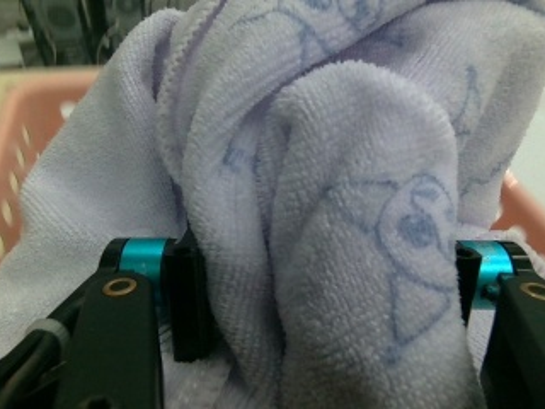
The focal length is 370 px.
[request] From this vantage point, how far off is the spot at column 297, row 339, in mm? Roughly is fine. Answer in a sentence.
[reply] Its depth is about 69 mm.
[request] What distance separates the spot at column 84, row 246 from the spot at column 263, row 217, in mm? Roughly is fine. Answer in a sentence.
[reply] It comes to 53 mm.
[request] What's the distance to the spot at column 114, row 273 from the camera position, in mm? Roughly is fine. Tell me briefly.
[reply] About 72 mm from the camera.
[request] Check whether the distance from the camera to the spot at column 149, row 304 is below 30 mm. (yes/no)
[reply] No
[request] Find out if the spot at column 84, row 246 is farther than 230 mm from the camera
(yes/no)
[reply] No
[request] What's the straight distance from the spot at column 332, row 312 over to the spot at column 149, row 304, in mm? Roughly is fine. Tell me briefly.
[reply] Around 32 mm, point to point.
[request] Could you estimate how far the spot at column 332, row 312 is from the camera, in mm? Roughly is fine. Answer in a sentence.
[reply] The spot at column 332, row 312 sits about 63 mm away.
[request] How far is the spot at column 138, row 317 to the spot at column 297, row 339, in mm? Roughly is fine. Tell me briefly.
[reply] Roughly 29 mm in a straight line.
